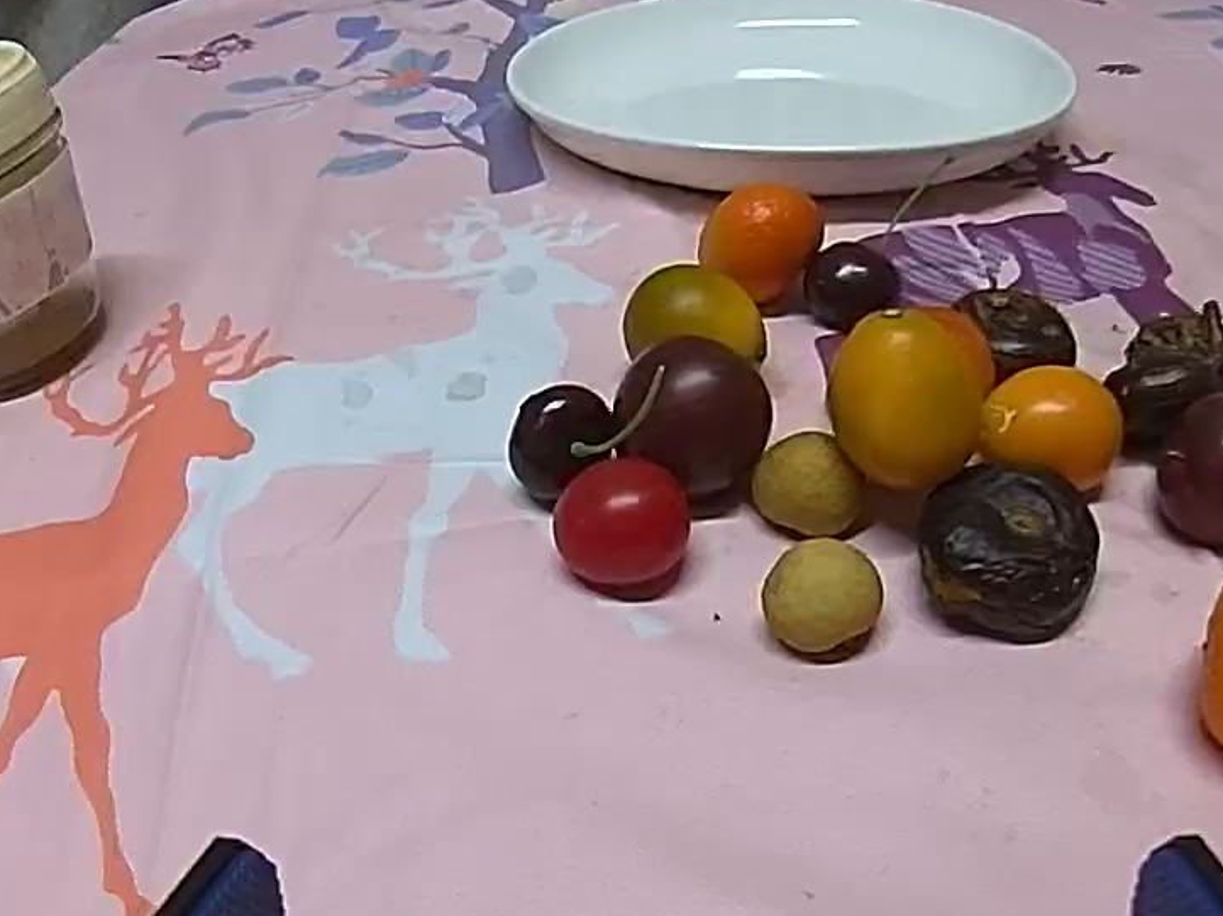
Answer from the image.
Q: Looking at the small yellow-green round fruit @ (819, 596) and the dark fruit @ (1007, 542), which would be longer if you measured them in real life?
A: the dark fruit
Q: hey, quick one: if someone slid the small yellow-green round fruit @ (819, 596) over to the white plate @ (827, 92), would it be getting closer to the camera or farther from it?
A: farther
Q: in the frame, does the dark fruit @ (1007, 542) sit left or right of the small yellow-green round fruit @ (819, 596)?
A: right
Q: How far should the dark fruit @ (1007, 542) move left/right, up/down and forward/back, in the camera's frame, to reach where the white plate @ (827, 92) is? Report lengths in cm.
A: left: 0.8 centimetres, up: 22.4 centimetres, forward: 24.5 centimetres
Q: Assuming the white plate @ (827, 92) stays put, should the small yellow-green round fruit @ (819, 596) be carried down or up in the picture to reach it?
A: up
